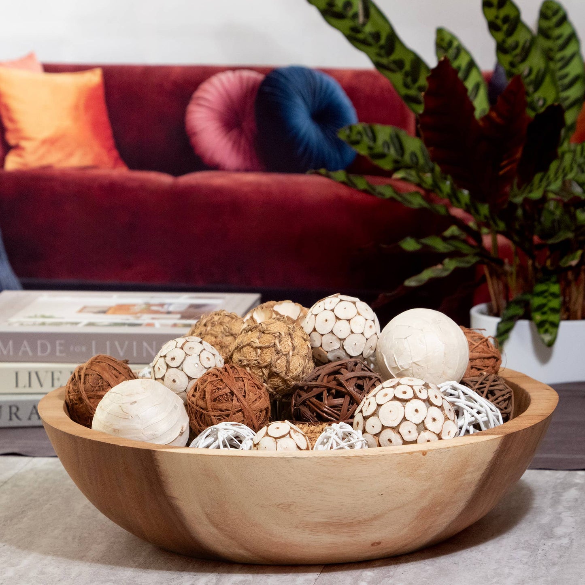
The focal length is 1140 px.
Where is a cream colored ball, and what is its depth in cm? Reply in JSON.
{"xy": [143, 413], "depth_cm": 85.5}
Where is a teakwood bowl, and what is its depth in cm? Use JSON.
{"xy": [302, 489], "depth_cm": 81.4}
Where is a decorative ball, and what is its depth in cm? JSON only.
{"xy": [405, 414], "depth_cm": 84.4}
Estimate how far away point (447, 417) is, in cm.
85.1
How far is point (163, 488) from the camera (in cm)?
82.7
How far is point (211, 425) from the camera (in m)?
0.89
